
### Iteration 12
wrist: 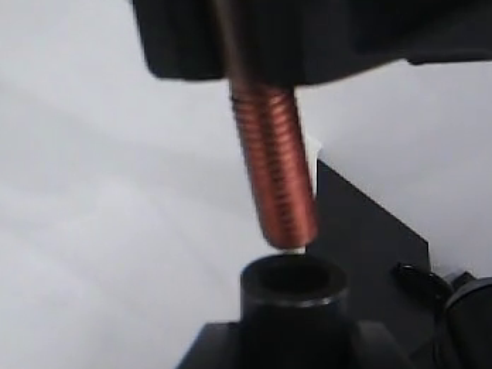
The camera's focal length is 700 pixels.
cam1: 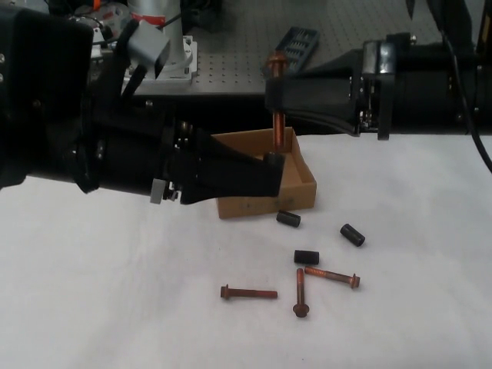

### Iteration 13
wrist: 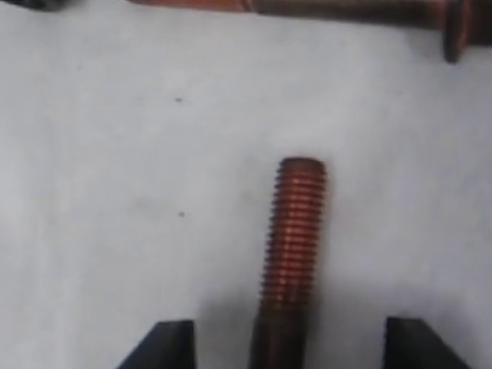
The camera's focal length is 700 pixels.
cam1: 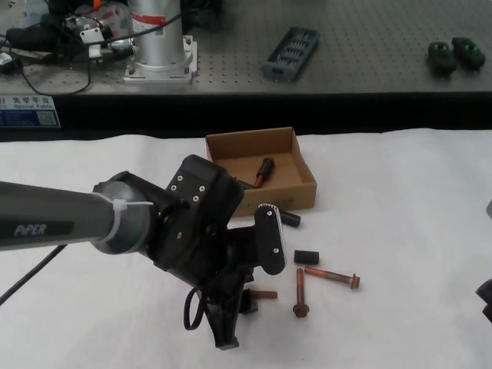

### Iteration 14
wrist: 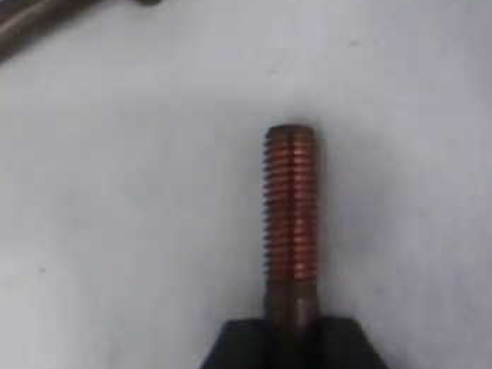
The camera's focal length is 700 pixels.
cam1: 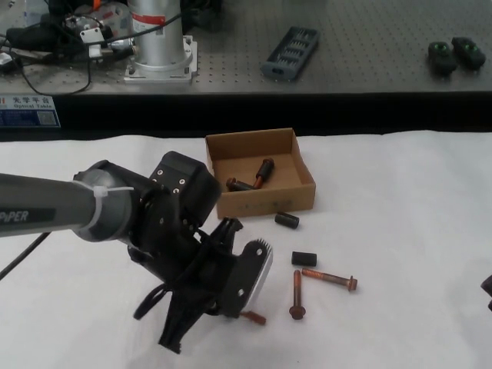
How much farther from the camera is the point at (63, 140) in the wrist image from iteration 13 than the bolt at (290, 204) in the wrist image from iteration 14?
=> 0.031 meters
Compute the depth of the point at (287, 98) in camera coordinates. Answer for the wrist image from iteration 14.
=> ~0.121 meters
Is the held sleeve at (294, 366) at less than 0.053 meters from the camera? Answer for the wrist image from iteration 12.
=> No
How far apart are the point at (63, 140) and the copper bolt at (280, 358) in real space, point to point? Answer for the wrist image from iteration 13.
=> ~0.061 meters
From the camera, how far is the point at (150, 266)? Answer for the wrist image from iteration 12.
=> ~0.500 meters
